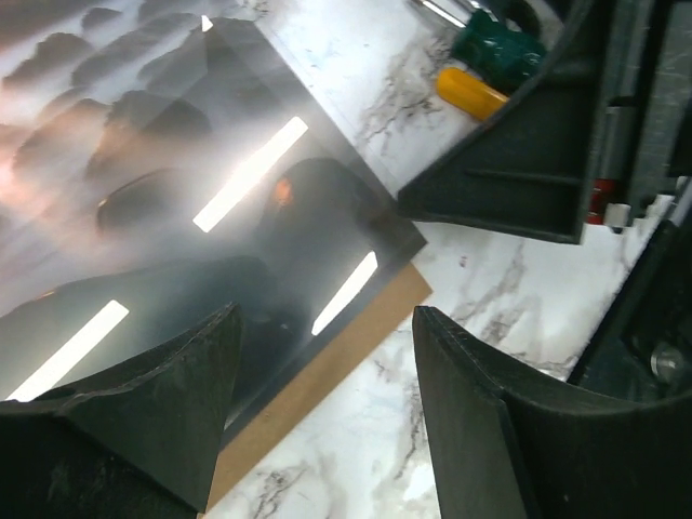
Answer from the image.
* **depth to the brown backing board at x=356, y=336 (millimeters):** 224
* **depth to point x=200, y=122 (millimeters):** 206
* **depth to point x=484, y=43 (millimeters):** 247
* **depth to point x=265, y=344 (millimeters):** 207
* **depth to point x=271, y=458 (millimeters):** 205
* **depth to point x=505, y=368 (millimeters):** 90
